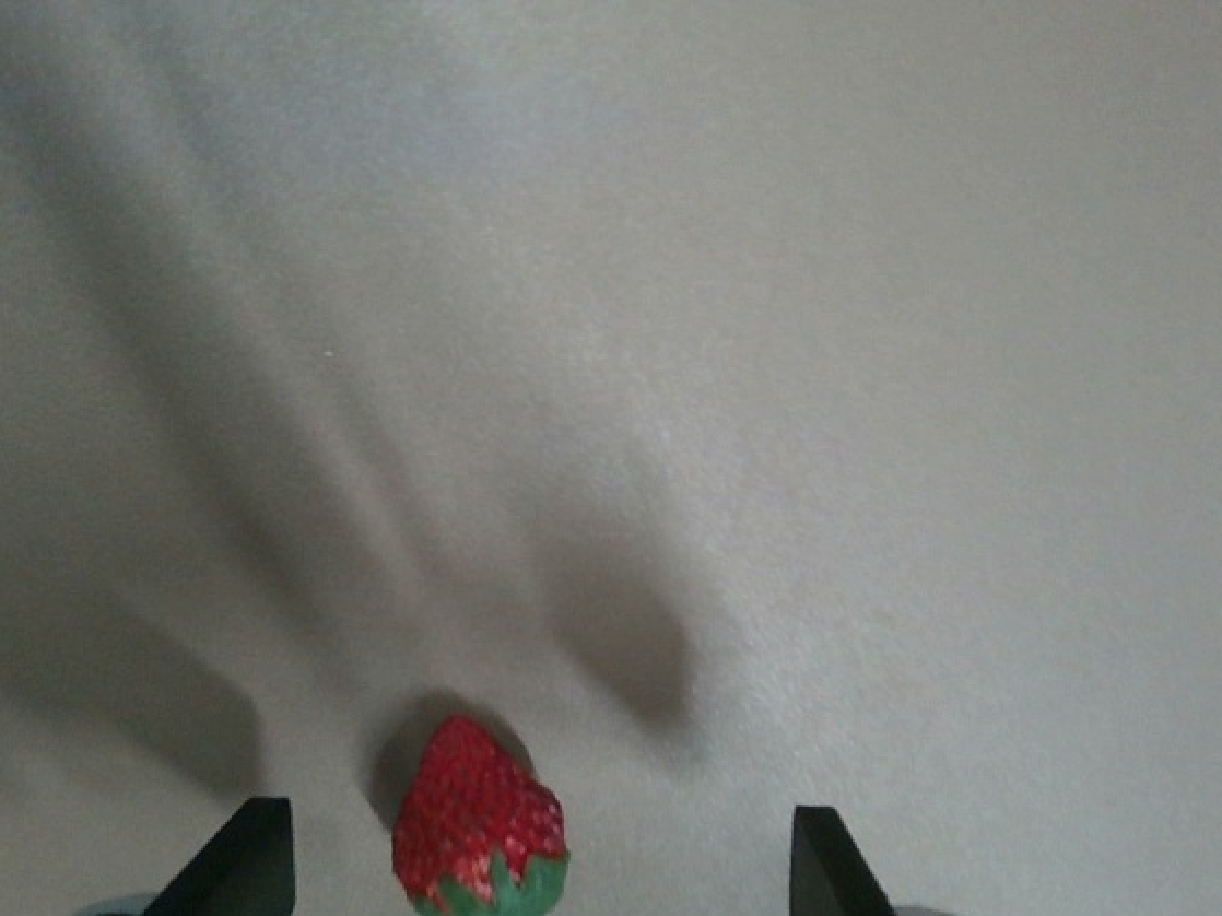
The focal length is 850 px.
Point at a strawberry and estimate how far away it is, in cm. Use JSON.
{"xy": [482, 853], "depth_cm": 14.3}
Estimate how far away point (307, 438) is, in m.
0.147
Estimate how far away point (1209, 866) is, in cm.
20.7
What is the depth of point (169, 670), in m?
0.151
